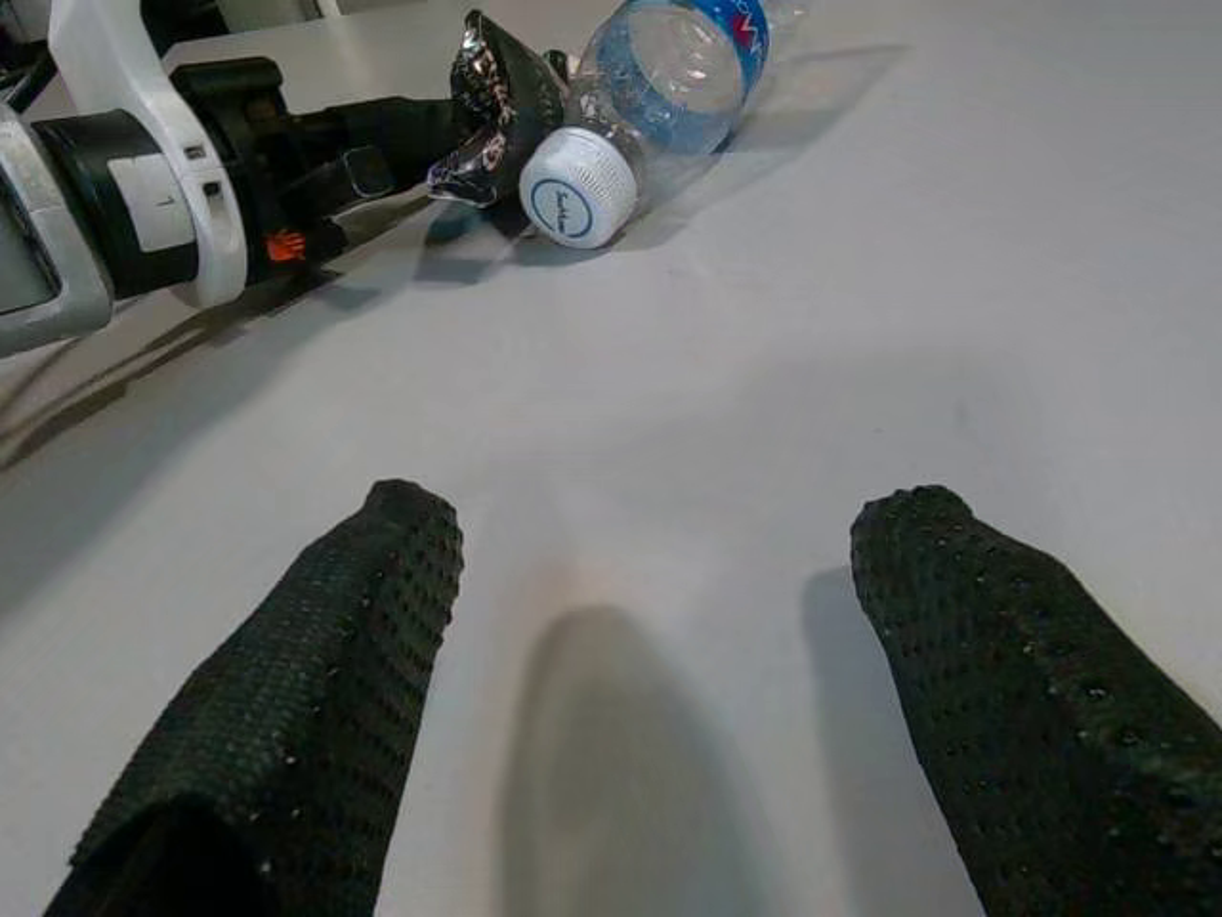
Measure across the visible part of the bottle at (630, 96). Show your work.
Physical size ≈ 4.9 cm
Endpoints: (580, 67), (717, 146)
Size in pixels = √((717 − 580)² + (146 − 67)²) = 158 px
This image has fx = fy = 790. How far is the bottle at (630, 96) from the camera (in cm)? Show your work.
Depth = focal length × physical size / size in pixels = 790 × 4.9 / 158 = 24.5 cm
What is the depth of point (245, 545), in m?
0.172
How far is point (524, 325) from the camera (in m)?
0.217
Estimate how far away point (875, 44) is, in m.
0.322
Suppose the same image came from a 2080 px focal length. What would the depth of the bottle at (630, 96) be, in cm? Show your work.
Depth = focal length × physical size / size in pixels = 2080 × 4.9 / 158 = 64.5 cm
